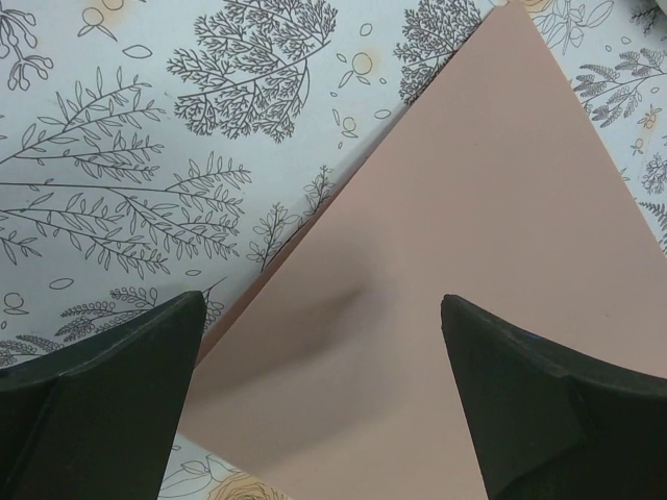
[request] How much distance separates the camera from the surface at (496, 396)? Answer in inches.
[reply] approx. 4.0 inches
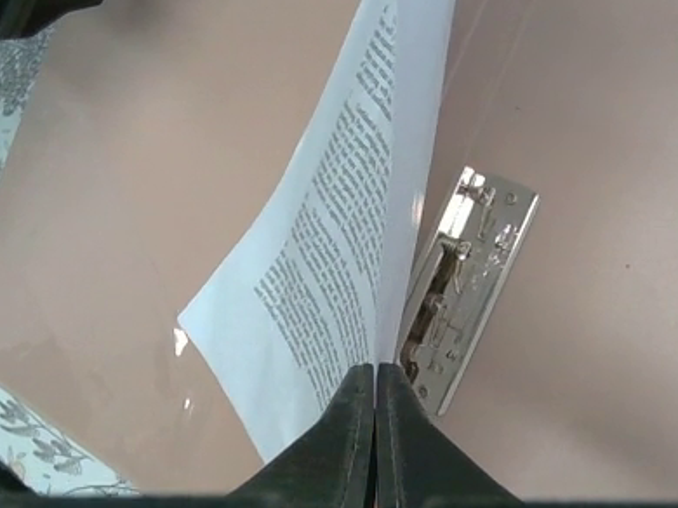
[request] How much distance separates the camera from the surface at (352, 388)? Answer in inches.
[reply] approx. 4.9 inches
